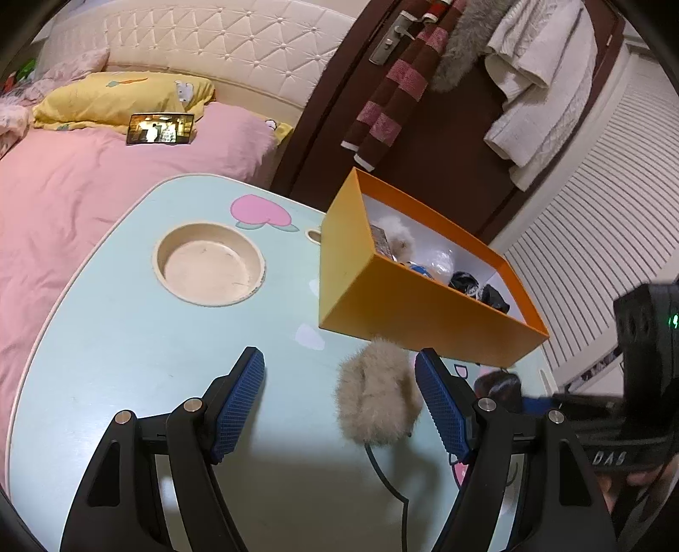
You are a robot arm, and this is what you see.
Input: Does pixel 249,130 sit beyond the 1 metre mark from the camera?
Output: no
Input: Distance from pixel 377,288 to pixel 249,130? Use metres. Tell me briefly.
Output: Roughly 0.606 metres in a straight line.
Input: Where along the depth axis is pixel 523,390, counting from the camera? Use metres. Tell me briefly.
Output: I'd estimate 0.232 metres.
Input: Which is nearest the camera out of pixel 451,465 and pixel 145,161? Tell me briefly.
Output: pixel 451,465
